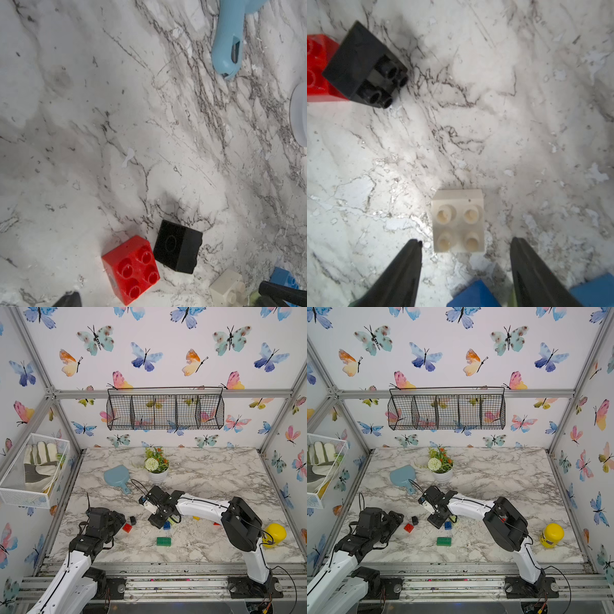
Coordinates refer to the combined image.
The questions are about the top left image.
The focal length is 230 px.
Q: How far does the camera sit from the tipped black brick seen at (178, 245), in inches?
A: Roughly 7.2 in.
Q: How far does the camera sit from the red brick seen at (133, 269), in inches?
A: Roughly 6.3 in.
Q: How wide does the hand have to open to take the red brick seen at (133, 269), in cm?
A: Roughly 3.4 cm.
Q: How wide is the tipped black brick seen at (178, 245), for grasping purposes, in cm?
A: Roughly 3.7 cm.
